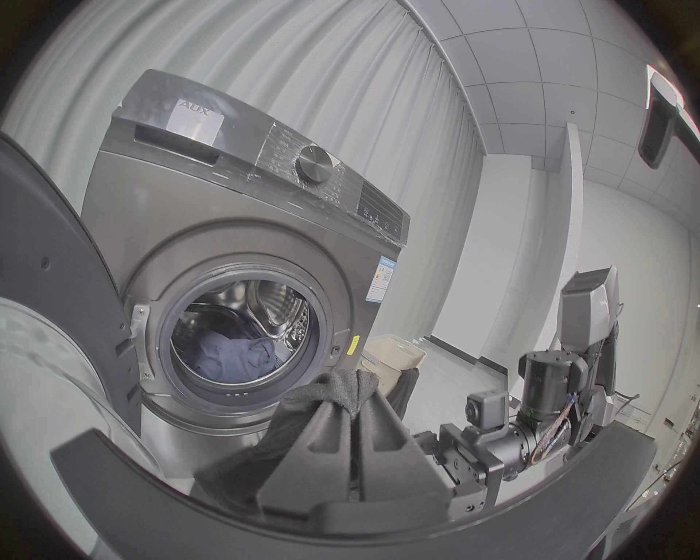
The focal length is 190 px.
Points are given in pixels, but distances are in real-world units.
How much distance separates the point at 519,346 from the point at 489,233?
1537 mm

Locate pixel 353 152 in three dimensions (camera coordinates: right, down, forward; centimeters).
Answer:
(2.0, -67.5, 89.5)

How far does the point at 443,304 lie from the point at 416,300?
0.917m

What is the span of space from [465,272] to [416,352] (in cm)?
186.6

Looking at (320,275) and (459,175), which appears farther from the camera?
(459,175)

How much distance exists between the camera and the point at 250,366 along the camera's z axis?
454mm

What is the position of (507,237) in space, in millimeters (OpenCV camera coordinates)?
(2104, -549, 2055)

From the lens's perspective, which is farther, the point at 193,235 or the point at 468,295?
the point at 468,295

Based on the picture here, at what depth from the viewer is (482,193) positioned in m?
2.331

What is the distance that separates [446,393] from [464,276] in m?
1.645

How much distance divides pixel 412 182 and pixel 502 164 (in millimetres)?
2379

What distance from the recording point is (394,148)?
1064mm

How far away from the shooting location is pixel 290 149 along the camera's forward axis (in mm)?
240

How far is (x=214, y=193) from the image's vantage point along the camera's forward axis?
0.199 metres

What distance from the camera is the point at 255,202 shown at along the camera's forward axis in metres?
0.236

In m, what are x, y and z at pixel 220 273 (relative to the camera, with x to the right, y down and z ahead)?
(-0.187, -0.007, 0.241)

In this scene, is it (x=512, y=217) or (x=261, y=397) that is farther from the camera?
(x=512, y=217)

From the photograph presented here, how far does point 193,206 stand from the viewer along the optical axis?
18.9cm

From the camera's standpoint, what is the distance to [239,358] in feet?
1.412

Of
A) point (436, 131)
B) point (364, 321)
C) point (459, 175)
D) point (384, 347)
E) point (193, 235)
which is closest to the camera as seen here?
point (193, 235)

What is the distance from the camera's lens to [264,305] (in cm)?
60.3

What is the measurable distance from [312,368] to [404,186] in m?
1.260

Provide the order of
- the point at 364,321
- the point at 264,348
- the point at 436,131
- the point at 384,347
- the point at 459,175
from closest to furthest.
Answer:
the point at 364,321, the point at 264,348, the point at 384,347, the point at 436,131, the point at 459,175
